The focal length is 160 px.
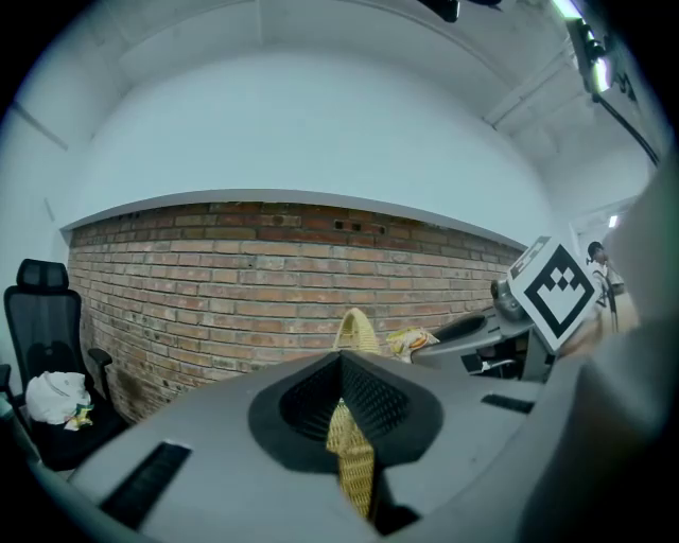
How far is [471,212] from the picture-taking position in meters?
0.629

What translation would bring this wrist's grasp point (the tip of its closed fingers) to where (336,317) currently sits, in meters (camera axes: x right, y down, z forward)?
(-0.015, 0.120, 0.500)

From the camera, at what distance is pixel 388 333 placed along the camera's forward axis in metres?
0.643

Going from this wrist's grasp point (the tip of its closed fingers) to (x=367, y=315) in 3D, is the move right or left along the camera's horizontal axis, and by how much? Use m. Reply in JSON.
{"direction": "right", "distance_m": 0.110}

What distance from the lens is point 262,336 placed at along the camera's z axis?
55.2 cm

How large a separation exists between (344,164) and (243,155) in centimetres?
37.2

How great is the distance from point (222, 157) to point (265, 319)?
0.636m

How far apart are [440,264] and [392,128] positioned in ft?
2.305

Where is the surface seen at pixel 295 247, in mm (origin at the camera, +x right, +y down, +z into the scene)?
(-167, -99, 606)

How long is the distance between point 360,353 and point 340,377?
2.2 centimetres

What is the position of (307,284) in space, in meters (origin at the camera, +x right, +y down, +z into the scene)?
(-0.119, 0.045, 0.602)

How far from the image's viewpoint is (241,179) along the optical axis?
1.472ft

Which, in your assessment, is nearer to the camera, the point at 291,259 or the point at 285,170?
the point at 285,170

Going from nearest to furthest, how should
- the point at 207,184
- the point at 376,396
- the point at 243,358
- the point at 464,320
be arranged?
1. the point at 376,396
2. the point at 464,320
3. the point at 207,184
4. the point at 243,358

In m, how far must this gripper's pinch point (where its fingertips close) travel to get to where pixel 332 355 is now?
0.014

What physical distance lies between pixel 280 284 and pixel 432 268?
68.7 cm

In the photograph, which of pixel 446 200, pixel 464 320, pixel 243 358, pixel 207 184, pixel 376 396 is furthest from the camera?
pixel 446 200

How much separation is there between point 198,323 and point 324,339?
0.512 metres

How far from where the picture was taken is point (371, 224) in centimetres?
67.3

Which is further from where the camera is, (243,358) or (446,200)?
(446,200)

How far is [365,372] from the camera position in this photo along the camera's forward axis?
80 millimetres

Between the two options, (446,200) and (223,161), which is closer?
(223,161)

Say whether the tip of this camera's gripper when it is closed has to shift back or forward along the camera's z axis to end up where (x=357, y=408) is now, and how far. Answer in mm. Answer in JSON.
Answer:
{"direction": "back", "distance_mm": 27}

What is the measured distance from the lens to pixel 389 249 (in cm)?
67.8

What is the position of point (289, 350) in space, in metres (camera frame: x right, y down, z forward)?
(-0.189, 0.297, 0.565)

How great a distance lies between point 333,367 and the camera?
0.097 meters

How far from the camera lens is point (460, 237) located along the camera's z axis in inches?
30.47
